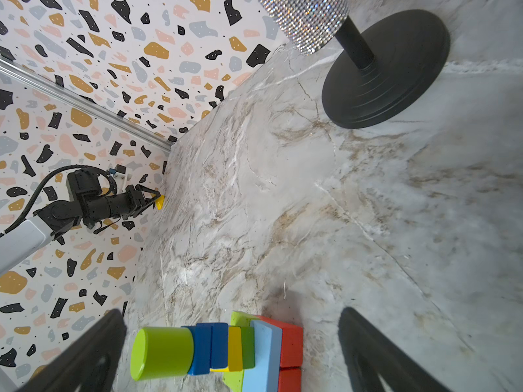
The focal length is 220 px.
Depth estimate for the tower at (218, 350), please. Maybe 6.9in.
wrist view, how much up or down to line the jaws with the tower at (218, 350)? Approximately 3.8in down.
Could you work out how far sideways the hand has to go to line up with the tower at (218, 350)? For the tower at (218, 350): 0.4in left.
